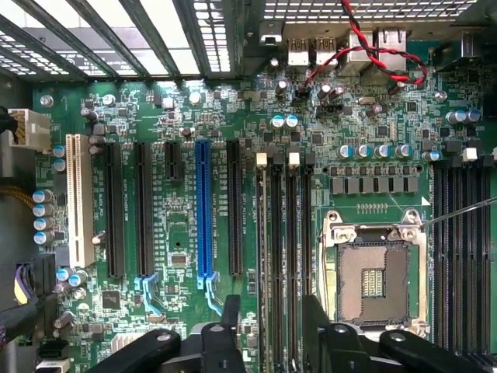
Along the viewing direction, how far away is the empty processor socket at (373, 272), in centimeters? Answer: Looks like 21.3 centimeters.
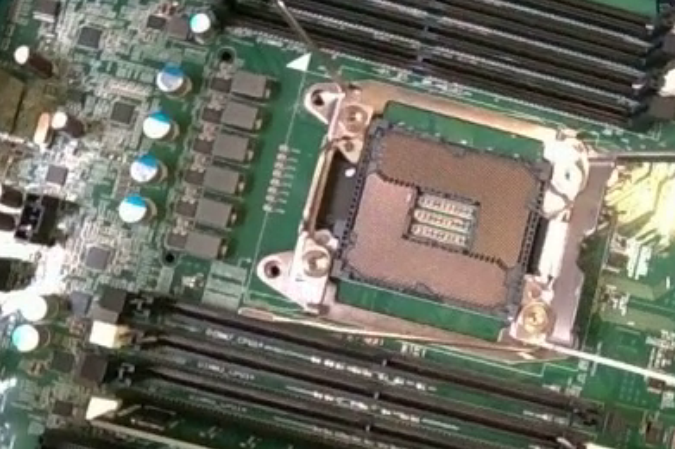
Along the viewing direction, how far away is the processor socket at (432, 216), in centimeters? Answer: Looks like 21.6 centimeters.
